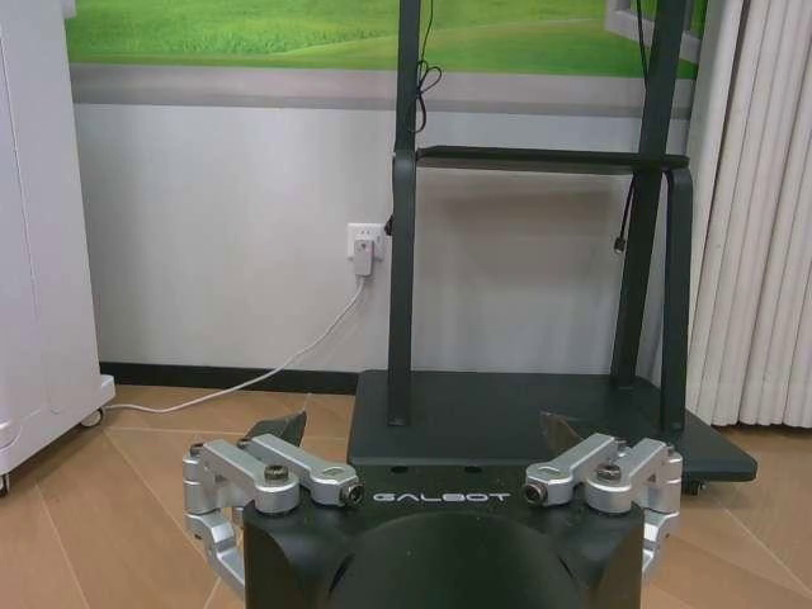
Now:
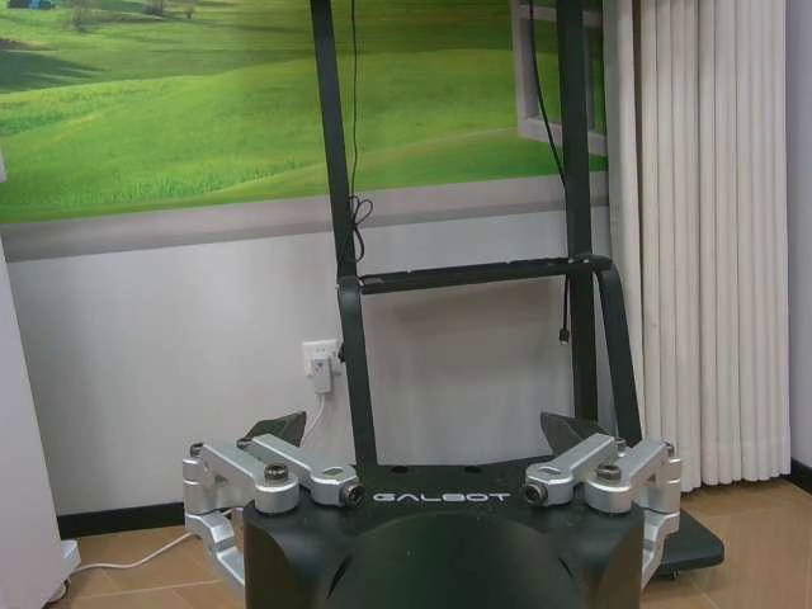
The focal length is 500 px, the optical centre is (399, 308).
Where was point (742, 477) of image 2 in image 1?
[783, 421]
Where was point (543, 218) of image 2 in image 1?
[616, 124]
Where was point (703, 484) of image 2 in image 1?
[739, 422]
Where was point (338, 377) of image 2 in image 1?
[379, 263]
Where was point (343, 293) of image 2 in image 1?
[398, 161]
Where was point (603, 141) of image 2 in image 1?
[697, 45]
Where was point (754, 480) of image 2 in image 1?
[794, 426]
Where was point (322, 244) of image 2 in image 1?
[381, 122]
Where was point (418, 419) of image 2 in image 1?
[453, 318]
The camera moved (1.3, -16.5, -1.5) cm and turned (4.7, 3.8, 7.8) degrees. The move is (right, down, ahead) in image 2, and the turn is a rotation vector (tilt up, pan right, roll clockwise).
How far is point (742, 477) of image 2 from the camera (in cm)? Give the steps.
Same point in image 1: (783, 421)
Lens distortion: small
Without the rotation = (783, 421) rotated by (-4.7, -3.8, -7.8) degrees = (753, 408)
Parallax in y = 408 − 477 = -69 px
Pixels from centre = 408 − 308 = 100 px
Depth = (focal length × move down − pixels from centre × move ahead) ÷ parallax = (500 × (-16.5) − 100 × (-1.5)) ÷ (-69) = (-8250 − (-150)) ÷ (-69) = -8100 ÷ (-69) = 117.4 cm
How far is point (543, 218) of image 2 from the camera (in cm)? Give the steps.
Same point in image 1: (616, 124)
Lens distortion: small
Without the rotation = (616, 124) rotated by (-4.7, -3.8, -7.8) degrees = (550, 149)
Parallax in y = 149 − 218 = -69 px
Pixels from centre = 149 − 308 = -159 px
Depth = (focal length × move down − pixels from centre × move ahead) ÷ parallax = (500 × (-16.5) − (-159) × (-1.5)) ÷ (-69) = (-8250 − 238.5) ÷ (-69) = -8488.5 ÷ (-69) = 123.0 cm
